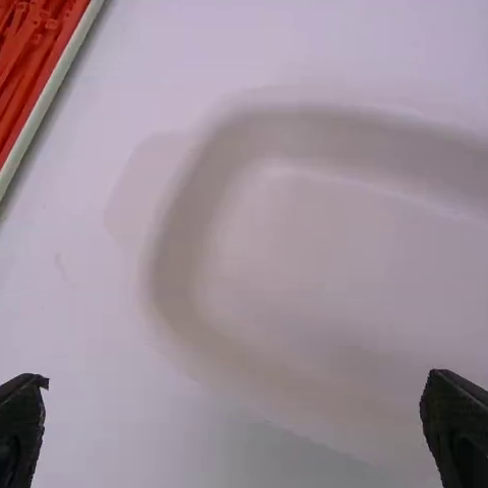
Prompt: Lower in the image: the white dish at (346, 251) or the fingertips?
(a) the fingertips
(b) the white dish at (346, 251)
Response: (a) the fingertips

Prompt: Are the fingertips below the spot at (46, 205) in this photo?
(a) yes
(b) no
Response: (a) yes

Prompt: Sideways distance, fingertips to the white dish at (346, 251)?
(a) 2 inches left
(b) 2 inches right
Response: (b) 2 inches right

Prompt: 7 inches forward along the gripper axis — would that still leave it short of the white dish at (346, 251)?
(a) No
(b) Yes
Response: (a) No

